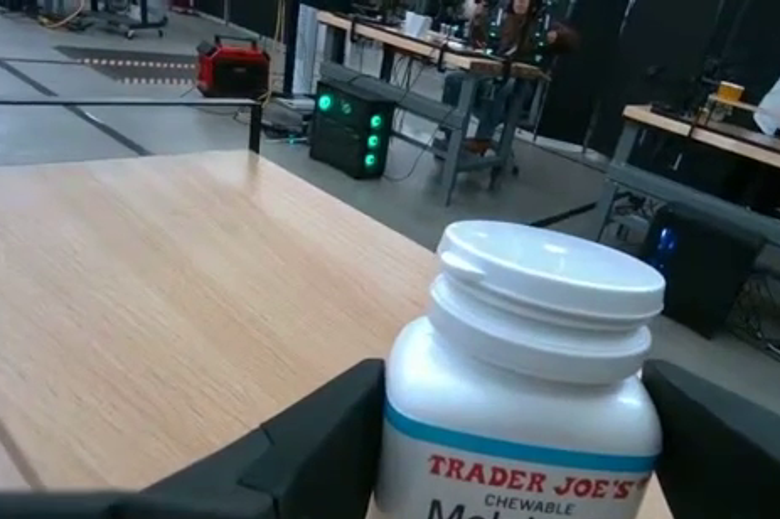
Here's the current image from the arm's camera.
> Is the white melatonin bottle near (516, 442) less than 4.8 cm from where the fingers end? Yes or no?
yes
